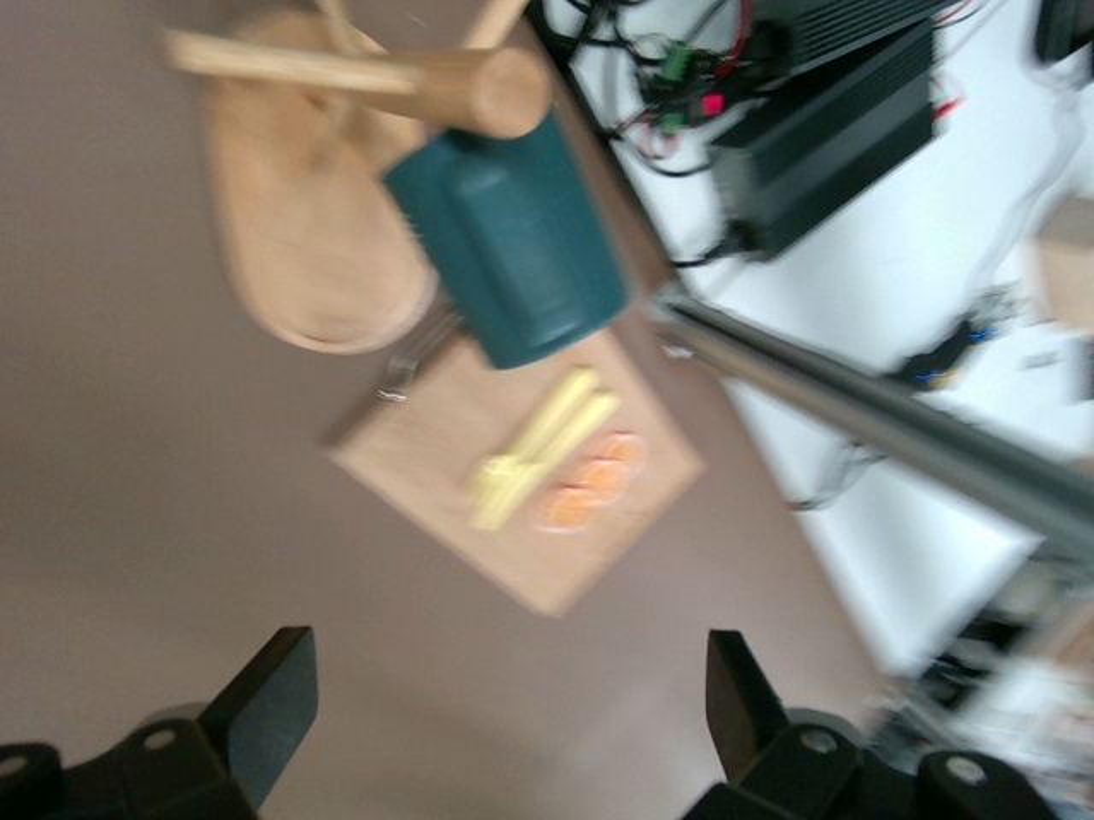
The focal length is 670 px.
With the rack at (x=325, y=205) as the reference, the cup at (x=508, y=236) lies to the right in the picture.
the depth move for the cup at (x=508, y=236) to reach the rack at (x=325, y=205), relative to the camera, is farther
